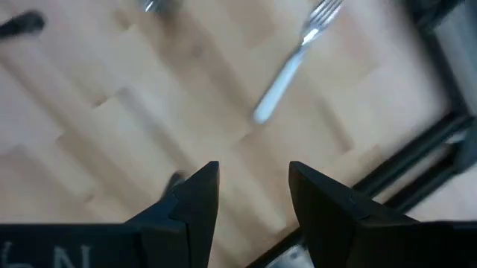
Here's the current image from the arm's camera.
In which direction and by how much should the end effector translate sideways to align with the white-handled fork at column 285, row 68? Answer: 1.8 in right
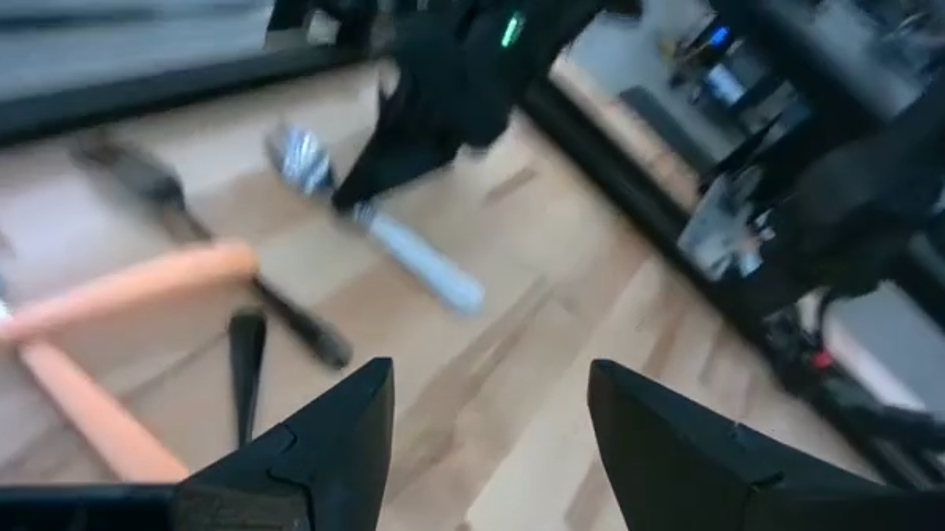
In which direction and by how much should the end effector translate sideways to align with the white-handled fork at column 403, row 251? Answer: 1.5 in left
